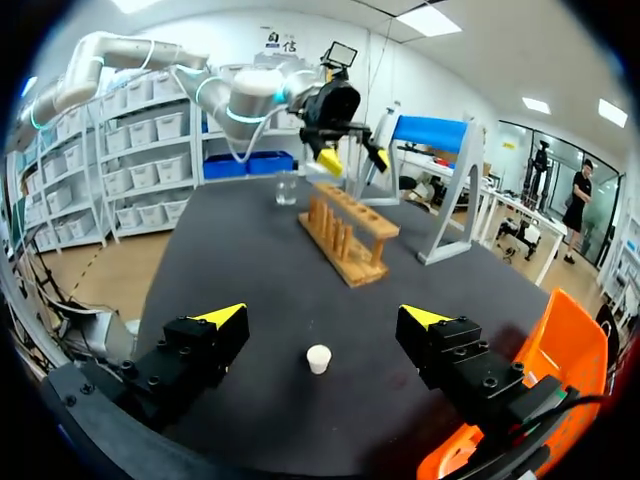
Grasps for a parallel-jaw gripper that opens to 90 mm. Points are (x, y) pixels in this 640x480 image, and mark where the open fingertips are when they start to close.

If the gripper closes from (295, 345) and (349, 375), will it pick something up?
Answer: Yes

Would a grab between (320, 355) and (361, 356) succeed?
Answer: No

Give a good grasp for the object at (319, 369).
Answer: [[296, 362], [339, 365]]

